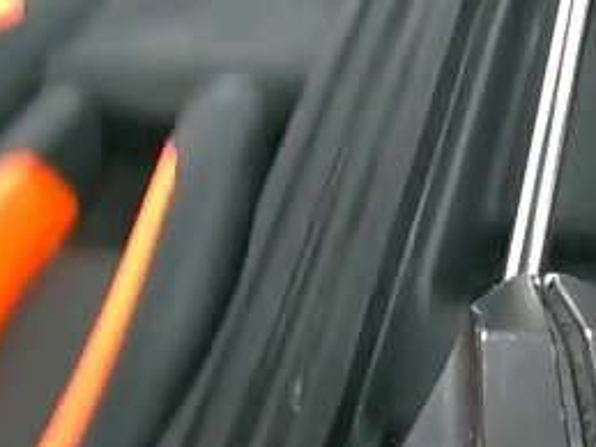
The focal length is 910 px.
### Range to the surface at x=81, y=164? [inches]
Around 6.1 inches.

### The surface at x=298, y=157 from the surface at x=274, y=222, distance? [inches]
Around 0.4 inches.

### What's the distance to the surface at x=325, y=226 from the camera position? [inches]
Around 4.8 inches.

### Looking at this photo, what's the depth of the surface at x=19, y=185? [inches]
Around 5.9 inches.

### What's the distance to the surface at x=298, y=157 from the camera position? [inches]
Around 5.1 inches.

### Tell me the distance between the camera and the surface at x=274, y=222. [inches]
Around 4.9 inches.

